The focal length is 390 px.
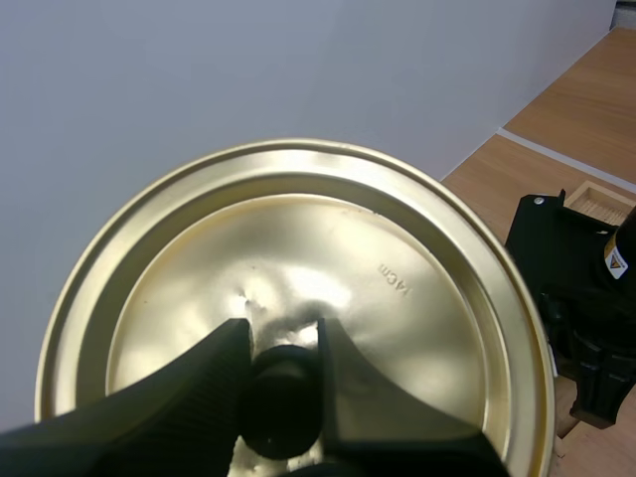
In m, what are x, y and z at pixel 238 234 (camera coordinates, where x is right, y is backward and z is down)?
(-0.033, -0.146, -0.001)

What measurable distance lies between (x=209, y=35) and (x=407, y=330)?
0.817 feet

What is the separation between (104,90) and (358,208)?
0.211 meters

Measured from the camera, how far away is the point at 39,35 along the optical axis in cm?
22.0

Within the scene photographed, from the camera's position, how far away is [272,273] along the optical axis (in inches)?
5.64

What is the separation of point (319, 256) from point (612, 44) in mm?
698

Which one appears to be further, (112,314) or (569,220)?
(569,220)

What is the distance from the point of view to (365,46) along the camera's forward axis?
0.356 meters

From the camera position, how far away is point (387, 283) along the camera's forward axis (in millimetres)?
141

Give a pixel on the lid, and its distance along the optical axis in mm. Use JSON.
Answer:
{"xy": [397, 299], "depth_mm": 140}

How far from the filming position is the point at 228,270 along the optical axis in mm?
144

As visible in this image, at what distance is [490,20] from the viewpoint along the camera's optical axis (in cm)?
43.6

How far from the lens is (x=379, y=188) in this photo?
0.456 ft

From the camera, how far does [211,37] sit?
0.274 m

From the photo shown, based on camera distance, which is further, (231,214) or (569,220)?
(569,220)

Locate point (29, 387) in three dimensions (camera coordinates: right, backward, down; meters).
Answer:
(-0.267, -0.345, 0.135)

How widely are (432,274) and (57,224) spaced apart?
27.7 centimetres

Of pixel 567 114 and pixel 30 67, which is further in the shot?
pixel 567 114
